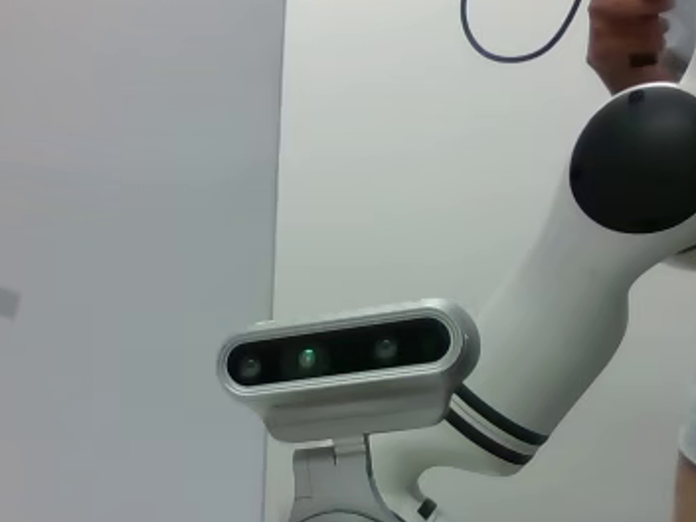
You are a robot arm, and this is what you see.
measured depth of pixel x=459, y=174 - 190.1cm.
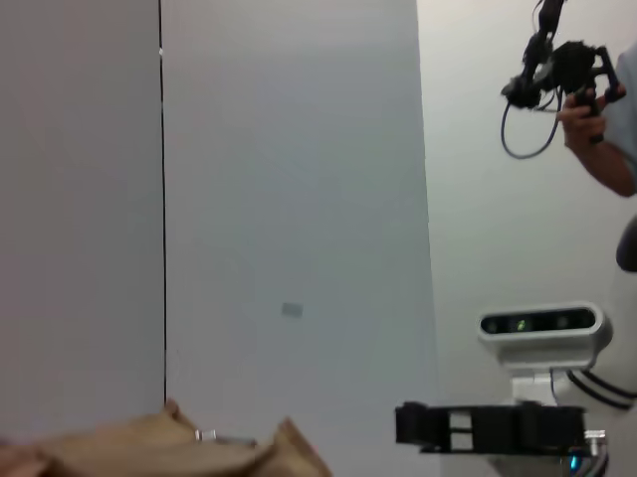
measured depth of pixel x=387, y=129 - 87.1cm.
